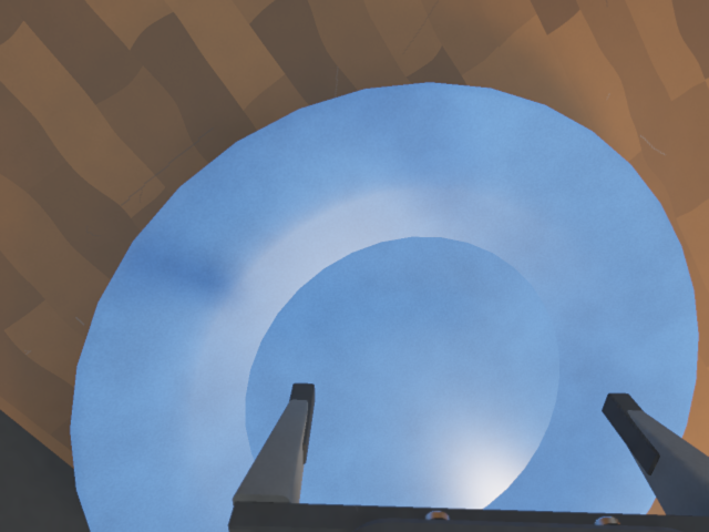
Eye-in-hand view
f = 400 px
Question: Give me the depth of the plate at pixel (400, 313). Give it in cm.
Answer: 16.3 cm.

Question: Camera distance of the spot at pixel (391, 20) in cm?
Answer: 14.5 cm.

Question: What's the depth of the spot at pixel (546, 36) in this frame in cm?
Answer: 15.8 cm.

